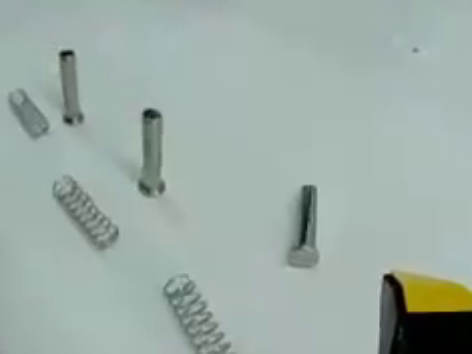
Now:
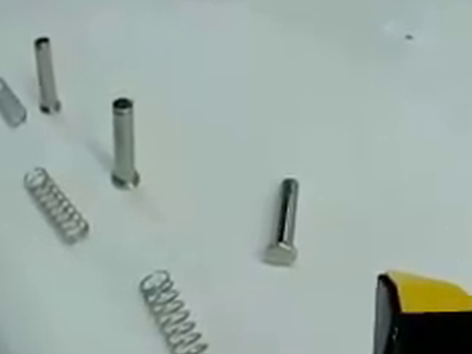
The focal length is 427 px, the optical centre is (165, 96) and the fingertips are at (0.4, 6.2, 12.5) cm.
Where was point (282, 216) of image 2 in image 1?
[304, 220]
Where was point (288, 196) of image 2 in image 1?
[309, 201]
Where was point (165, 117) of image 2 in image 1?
[187, 127]
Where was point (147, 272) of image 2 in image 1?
[170, 276]
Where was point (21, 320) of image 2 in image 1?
[49, 324]
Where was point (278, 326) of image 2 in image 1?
[300, 327]
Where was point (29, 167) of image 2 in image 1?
[57, 176]
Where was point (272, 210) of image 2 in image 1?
[294, 215]
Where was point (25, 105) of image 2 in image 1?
[47, 116]
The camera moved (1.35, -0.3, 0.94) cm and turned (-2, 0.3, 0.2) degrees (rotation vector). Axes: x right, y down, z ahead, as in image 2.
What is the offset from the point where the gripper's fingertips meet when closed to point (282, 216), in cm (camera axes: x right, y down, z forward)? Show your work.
Same point in image 1: (304, 220)
Lens distortion: too large to triangulate
Depth: about 23.1 cm
Right of the camera: about 6.6 cm
Down from the camera: about 6.8 cm
From the fingertips = (right, down, depth) - fingertips = (6.6, 6.8, 23.1) - (0.4, 6.2, 12.5) = (6.2, 0.6, 10.6) cm
Between the fingers? no
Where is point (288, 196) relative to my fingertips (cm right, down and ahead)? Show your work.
Same point in image 1: (309, 201)
Lens distortion: too large to triangulate
Depth: about 24.3 cm
Right of the camera: about 7.3 cm
Down from the camera: about 5.9 cm
From the fingertips = (right, down, depth) - fingertips = (7.3, 5.9, 24.3) - (0.4, 6.2, 12.5) = (6.9, -0.3, 11.8) cm
Between the fingers? no
